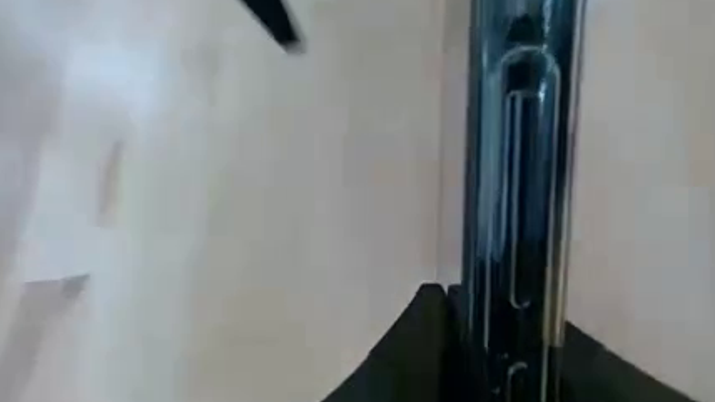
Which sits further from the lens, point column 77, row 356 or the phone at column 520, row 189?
Point column 77, row 356.
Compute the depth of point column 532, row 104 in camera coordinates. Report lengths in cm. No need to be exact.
It's roughly 6 centimetres from the lens.
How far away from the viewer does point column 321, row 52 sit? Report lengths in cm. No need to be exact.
Its depth is about 24 centimetres.
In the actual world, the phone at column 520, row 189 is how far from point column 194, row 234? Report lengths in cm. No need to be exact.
About 18 centimetres, straight-line.
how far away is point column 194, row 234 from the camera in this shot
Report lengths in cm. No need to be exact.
The camera is 22 centimetres from point column 194, row 234.
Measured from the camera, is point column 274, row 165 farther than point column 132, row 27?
no
